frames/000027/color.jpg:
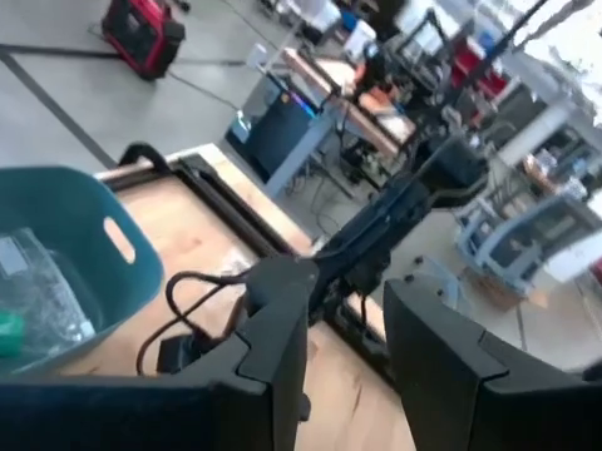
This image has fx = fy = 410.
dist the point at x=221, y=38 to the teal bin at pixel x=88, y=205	401 centimetres.
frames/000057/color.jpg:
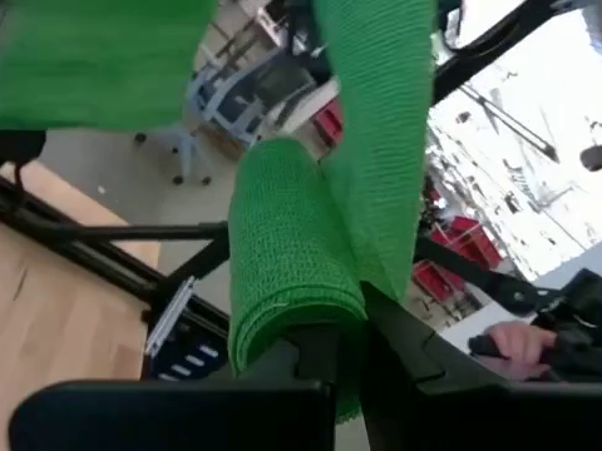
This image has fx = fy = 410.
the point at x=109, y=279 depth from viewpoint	73 centimetres.
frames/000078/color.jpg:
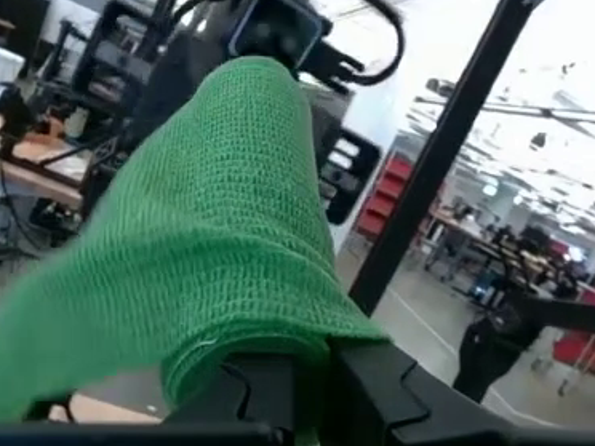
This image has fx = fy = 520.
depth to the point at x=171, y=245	10 centimetres.
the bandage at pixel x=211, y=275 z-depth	9 centimetres.
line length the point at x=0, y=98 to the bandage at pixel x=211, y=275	218 centimetres.
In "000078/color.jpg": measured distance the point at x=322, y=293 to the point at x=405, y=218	62 centimetres.
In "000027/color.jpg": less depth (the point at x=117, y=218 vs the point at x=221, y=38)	The point at x=117, y=218.
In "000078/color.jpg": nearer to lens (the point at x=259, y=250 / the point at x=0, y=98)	The point at x=259, y=250.
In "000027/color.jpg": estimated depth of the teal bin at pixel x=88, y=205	47 centimetres.
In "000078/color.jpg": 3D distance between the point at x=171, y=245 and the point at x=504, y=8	68 centimetres.
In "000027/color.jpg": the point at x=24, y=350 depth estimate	39 centimetres.
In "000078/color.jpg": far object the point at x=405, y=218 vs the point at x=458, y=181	The point at x=458, y=181.
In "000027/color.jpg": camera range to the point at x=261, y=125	261 centimetres.
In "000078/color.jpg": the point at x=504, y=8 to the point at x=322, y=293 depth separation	57 centimetres.
